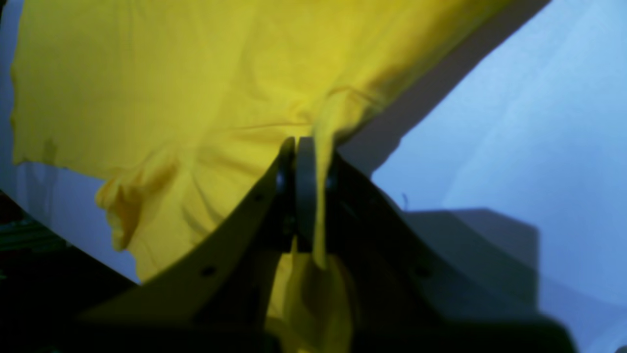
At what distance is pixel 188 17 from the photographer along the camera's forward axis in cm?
20.2

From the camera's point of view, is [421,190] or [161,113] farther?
[161,113]

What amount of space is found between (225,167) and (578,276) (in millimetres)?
180

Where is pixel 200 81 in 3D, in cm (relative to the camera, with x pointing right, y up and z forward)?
(-8.0, 6.7, 18.9)

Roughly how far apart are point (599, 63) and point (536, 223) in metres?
0.061

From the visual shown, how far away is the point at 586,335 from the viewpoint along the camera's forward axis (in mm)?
101

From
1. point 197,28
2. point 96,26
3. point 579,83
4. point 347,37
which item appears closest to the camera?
point 579,83

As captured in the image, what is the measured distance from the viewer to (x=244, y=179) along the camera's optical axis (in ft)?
0.548

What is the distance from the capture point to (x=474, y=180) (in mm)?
116

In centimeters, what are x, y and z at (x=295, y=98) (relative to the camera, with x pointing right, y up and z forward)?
(-1.1, 4.3, 14.9)

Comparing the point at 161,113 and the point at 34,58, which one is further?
the point at 34,58

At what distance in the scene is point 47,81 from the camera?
34.1 centimetres

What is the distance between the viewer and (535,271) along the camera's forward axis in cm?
10.8

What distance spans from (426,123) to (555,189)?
5.5cm

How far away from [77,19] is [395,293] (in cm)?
41.9

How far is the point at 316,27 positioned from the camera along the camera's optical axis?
141mm

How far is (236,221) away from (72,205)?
37.4 centimetres

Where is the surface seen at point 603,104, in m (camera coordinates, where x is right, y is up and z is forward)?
(0.102, 0.026, 0.093)

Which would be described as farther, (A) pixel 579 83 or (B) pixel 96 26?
(B) pixel 96 26

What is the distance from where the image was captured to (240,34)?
0.171 metres

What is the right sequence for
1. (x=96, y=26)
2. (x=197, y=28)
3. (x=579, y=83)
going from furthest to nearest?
(x=96, y=26) → (x=197, y=28) → (x=579, y=83)

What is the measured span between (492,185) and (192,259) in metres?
0.116

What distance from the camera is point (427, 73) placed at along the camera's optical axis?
121 millimetres
